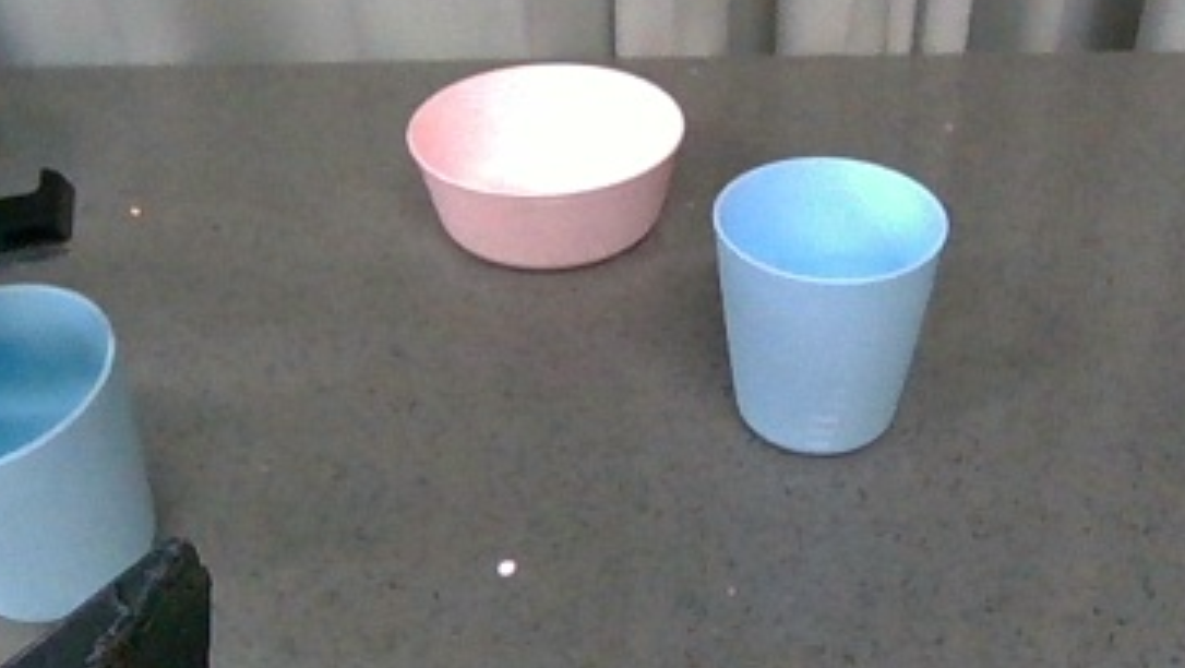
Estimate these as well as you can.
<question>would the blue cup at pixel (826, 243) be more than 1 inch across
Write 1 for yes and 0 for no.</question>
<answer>1</answer>
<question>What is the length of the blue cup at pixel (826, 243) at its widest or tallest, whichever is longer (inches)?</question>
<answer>around 4.1 inches</answer>
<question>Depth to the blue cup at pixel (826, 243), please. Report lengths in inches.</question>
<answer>Close to 18.6 inches.</answer>
